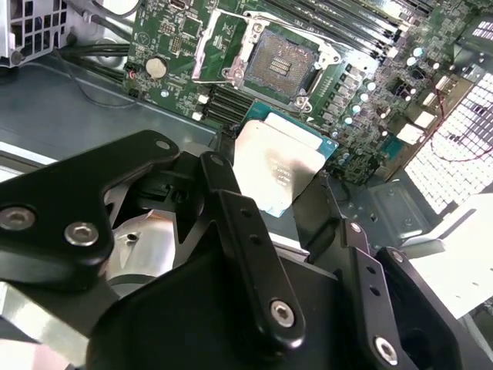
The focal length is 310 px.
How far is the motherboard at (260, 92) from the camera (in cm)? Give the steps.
True size ~ 32.5 cm
Edges: (128, 92), (449, 92)
Size in the image = 449 - 128 = 321 px
Depth = focal length * true size / size in the image = 310 * 32.5 / 321 = 31.4 cm
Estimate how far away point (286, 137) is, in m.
0.15
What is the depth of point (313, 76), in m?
0.31
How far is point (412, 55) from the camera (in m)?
0.29
